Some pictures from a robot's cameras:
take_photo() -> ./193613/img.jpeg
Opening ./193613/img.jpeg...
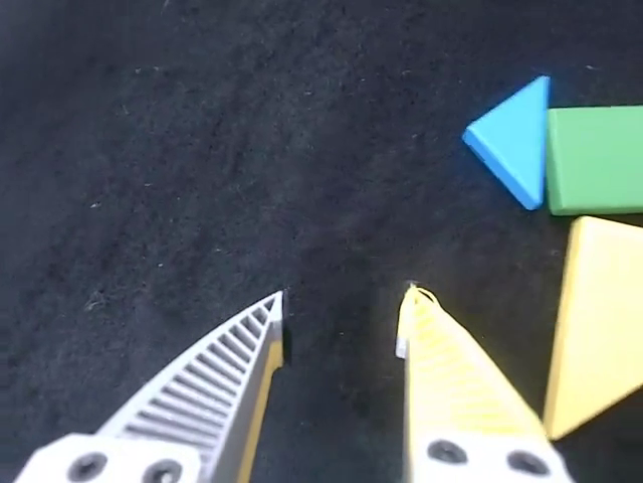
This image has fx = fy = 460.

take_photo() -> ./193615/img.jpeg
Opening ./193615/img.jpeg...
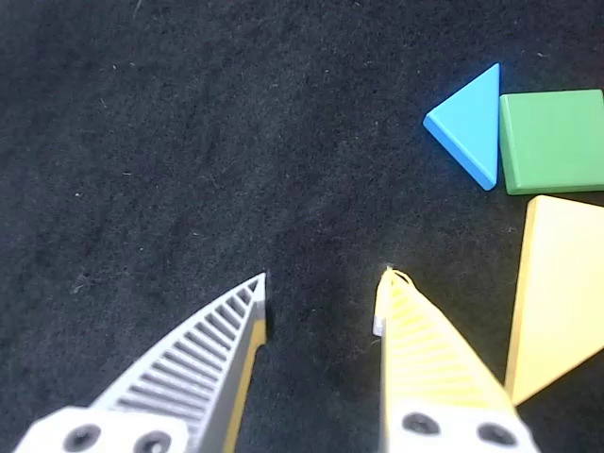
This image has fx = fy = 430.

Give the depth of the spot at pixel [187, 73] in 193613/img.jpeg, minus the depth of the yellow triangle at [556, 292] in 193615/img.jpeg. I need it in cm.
3.6 cm

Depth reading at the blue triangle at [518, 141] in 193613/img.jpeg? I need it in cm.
about 14.8 cm

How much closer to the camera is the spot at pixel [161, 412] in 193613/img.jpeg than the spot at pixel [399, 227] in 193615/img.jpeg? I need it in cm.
6.4 cm

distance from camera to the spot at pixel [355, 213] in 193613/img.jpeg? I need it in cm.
about 15.4 cm

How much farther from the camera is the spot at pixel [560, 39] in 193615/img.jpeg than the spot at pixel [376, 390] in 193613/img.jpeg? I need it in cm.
2.3 cm

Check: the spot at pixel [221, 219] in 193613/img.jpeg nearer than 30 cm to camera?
yes

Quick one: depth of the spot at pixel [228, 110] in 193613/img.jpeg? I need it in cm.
about 16.6 cm

